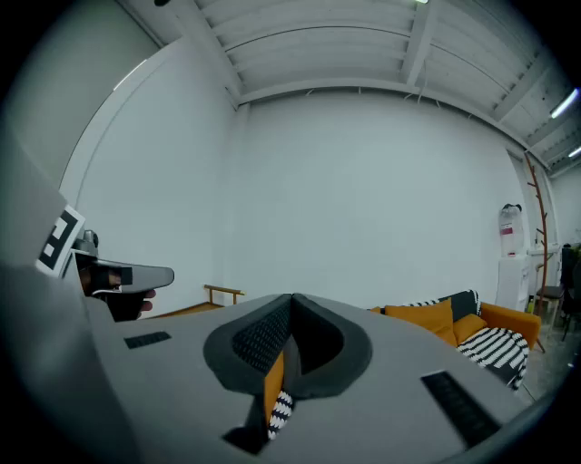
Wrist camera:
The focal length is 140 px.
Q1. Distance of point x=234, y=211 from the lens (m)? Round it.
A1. 1.14

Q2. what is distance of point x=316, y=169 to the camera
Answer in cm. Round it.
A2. 104

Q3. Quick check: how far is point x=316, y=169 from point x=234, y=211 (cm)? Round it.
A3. 77

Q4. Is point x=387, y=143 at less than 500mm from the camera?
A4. no

